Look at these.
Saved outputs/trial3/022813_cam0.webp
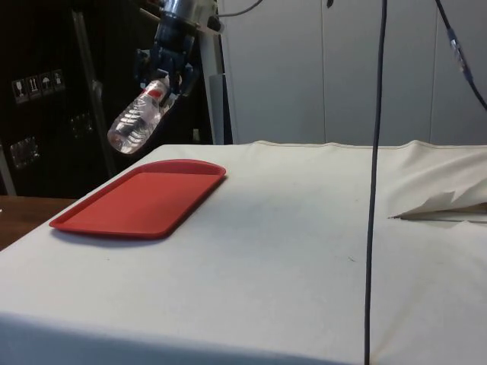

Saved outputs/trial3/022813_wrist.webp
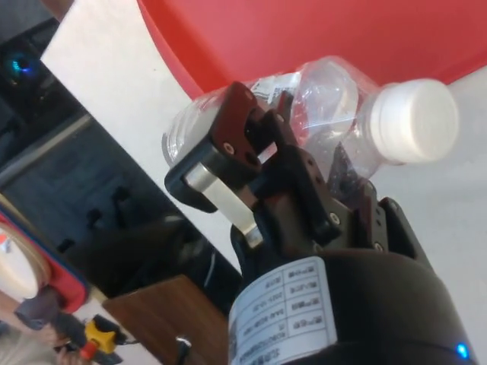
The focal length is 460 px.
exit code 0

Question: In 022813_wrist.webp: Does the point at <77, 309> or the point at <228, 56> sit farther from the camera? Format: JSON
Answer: {"result": "point at <77, 309>"}

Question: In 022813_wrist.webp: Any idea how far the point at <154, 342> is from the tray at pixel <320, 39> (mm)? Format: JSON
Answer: {"result_mm": 940}

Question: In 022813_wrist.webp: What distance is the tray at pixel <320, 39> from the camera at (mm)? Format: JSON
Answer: {"result_mm": 444}

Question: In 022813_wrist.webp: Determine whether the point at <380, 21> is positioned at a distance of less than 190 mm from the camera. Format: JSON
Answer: {"result": false}

